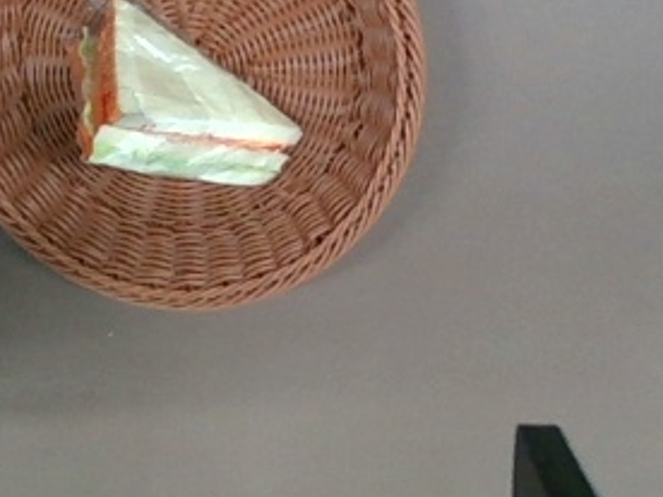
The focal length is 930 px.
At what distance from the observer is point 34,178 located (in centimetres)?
59.1

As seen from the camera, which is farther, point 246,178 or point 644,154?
point 644,154

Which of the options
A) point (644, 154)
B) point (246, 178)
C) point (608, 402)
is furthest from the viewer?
point (608, 402)

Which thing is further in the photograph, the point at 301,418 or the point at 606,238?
the point at 301,418

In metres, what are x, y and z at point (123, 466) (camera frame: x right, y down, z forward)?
(-0.153, 0.158, 0.702)

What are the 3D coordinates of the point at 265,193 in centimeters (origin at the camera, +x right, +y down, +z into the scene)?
(-4.4, -3.7, 61.4)

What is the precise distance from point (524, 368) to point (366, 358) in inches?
4.43

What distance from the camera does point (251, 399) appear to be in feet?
2.24

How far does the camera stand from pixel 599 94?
23.84 inches

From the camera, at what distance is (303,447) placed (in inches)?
27.43

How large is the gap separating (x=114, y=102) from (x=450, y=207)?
0.25 m

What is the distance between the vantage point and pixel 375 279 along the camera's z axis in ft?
2.13

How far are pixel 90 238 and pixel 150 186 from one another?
2.02 inches

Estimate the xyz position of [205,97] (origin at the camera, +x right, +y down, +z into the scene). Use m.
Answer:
(-0.072, -0.087, 0.526)

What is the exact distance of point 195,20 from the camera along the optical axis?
567 mm

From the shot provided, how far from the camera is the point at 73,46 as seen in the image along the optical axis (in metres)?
0.57

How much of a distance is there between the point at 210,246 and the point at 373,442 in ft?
0.64

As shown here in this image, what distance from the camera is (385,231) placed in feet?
2.09

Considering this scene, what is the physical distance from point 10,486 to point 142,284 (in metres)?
0.22

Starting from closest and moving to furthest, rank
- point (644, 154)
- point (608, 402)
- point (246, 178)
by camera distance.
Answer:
point (246, 178)
point (644, 154)
point (608, 402)

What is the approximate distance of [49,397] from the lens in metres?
0.68

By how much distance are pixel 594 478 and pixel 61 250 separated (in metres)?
0.42

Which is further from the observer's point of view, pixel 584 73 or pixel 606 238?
pixel 606 238
